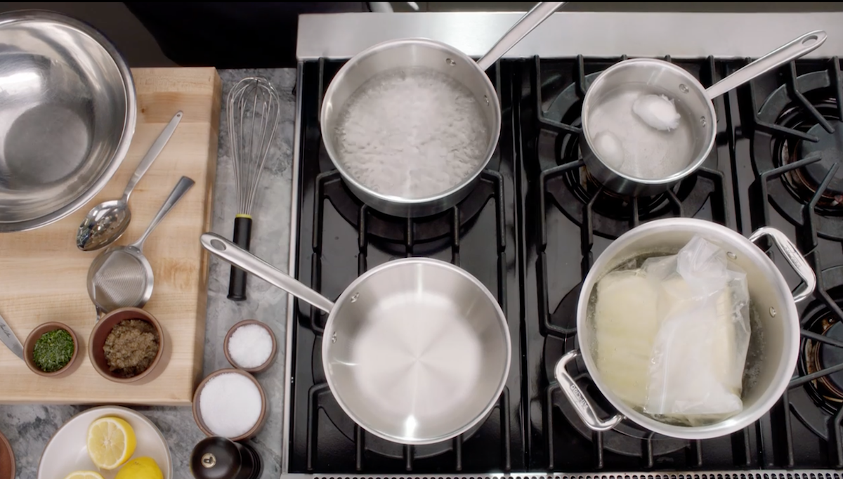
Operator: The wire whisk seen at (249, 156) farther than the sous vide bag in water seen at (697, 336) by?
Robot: 19.0 centimetres.
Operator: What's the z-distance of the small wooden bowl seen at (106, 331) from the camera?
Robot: 87.1 centimetres.
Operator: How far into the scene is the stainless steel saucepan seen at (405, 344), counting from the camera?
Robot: 88.1 centimetres.
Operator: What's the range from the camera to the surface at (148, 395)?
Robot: 88.1 centimetres.
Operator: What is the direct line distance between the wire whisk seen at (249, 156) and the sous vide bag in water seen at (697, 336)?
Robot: 61.7 centimetres.
